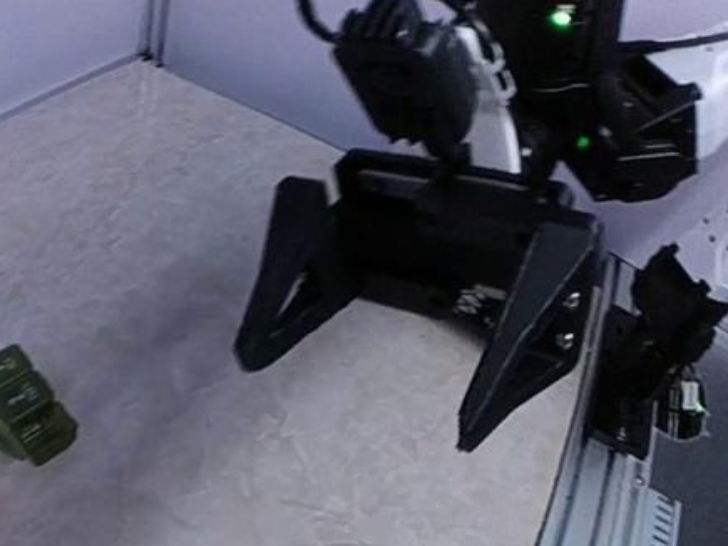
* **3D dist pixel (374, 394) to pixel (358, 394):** 0.5 inches
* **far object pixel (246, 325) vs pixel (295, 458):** pixel (295, 458)
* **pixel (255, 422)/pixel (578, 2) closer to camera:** pixel (578, 2)
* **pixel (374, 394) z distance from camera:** 18.4 inches
